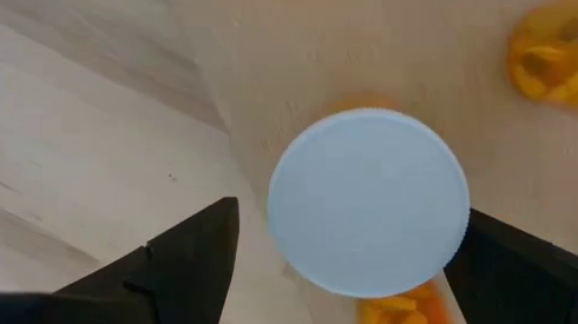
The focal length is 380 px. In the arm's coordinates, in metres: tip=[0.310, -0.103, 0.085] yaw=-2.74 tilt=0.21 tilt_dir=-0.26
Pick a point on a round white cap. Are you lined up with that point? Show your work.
Round white cap: pixel (368, 202)
Going straight down, the gripper lands at: (339, 210)
Gap right in the image: about 0.008 m
Gap up in the image: about 0.013 m
Image right, in the arm's axes = (cos(yaw), sin(yaw)) = (cos(-2.74), sin(-2.74)) = (-0.920, -0.391)
Image up, in the arm's axes = (-sin(yaw), cos(yaw)) = (0.391, -0.920)
Move = gap right * image right + gap up * image up = 0.008 * (-0.920, -0.391) + 0.013 * (0.391, -0.920) = (-0.002, -0.015) m
Target = tip + move = (0.310, -0.103) + (-0.002, -0.015) = (0.308, -0.118) m
Length of the move = sqrt((-0.002)^2 + (-0.015)^2) = 0.015 m
Lined up (within 0.02 m)? 0.015 < 0.02, so yes
